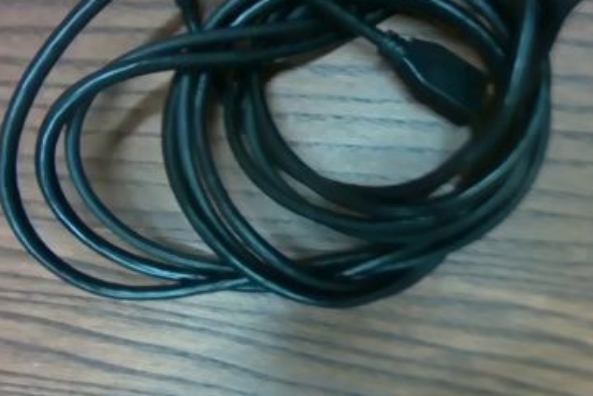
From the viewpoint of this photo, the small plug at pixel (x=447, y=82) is 7in away.
